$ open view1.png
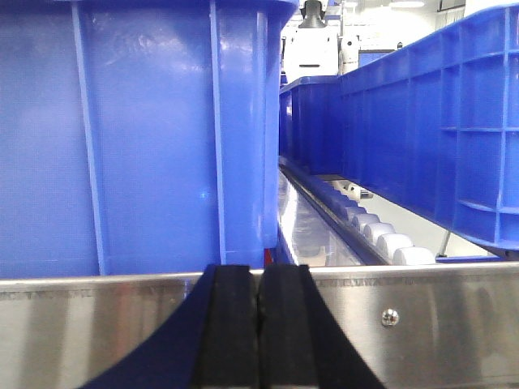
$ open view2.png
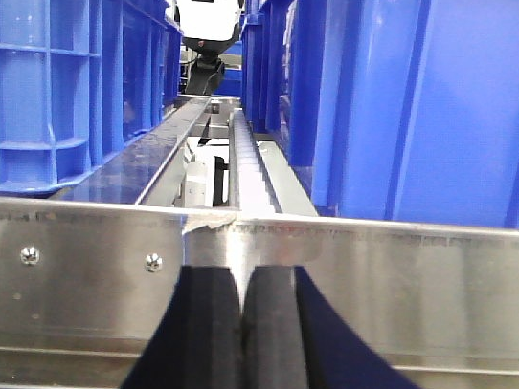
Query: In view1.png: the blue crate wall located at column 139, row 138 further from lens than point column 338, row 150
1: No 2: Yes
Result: 1
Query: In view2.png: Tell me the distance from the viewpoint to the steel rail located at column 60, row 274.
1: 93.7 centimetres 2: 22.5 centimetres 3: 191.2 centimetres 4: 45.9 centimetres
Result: 2
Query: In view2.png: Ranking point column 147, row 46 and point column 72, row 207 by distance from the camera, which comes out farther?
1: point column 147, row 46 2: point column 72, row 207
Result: 1
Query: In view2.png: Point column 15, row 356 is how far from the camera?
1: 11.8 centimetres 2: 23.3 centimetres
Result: 2
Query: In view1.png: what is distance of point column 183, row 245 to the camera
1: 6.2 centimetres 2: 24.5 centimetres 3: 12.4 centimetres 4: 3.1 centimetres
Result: 2
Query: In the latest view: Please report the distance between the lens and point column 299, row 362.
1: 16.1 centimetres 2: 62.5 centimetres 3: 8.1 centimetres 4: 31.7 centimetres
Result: 3
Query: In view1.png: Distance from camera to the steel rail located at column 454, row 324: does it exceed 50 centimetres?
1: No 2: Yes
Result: 1
